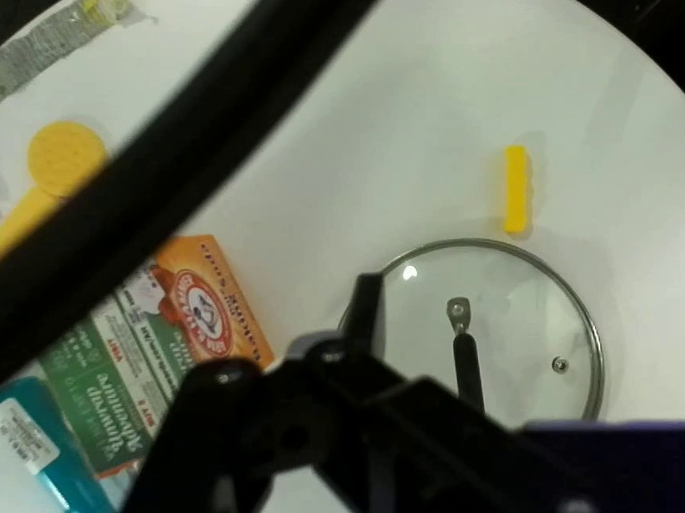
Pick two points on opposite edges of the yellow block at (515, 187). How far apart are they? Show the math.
Real size ≈ 5.4 cm
Edges: (515, 146), (515, 233)
Size in the image = 233 - 146 = 87 px
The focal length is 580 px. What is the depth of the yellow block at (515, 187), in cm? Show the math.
Depth = focal length · real size / size in the image = 580 · 5.4 / 87 = 36.0 cm
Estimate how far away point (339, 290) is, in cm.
36.9
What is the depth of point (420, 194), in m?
0.368
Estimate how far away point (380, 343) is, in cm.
14.2
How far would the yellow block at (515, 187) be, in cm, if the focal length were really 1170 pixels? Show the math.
Depth = focal length · real size / size in the image = 1170 · 5.4 / 87 = 72.6 cm
